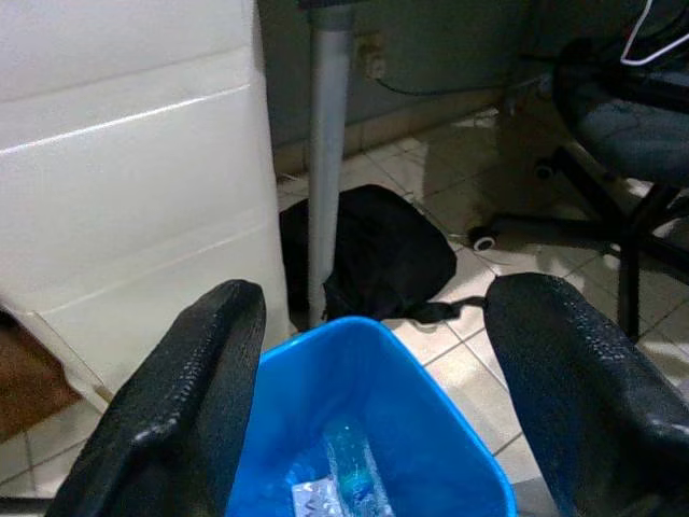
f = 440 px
[request] Looking at this photo, is pixel (66, 262) or pixel (362, 195) farther from where the picture was taken?
[reply] pixel (362, 195)
[request] Camera distance of pixel (306, 450)?
[reply] about 67.3 centimeters
[request] Does the camera see pixel (225, 69) from a shorter distance than pixel (138, 248)? Write 1 for yes and 0 for no.
[reply] 1
[request] need distance pixel (306, 450) to pixel (66, 262)
[reply] about 44.4 centimeters
[request] Does the camera see pixel (323, 340) from a shorter distance than pixel (643, 321)? Write 1 for yes and 0 for no.
[reply] 1
[request] How far off is pixel (362, 195) from pixel (643, 321)?
[reply] about 66.4 centimeters
